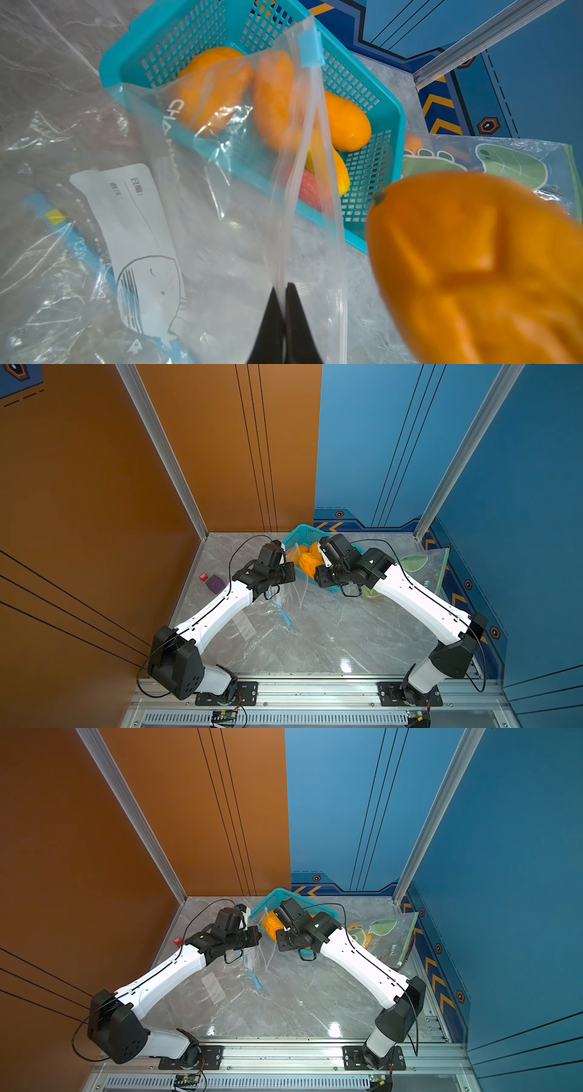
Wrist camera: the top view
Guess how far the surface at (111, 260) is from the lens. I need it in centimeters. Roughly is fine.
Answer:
19 cm
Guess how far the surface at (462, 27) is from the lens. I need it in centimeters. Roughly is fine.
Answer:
53 cm
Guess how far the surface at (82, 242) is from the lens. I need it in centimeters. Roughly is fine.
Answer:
18 cm
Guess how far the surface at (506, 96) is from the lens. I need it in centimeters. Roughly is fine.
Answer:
52 cm
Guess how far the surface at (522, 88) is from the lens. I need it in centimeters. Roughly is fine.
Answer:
50 cm
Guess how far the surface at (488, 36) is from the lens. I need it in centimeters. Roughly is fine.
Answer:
53 cm
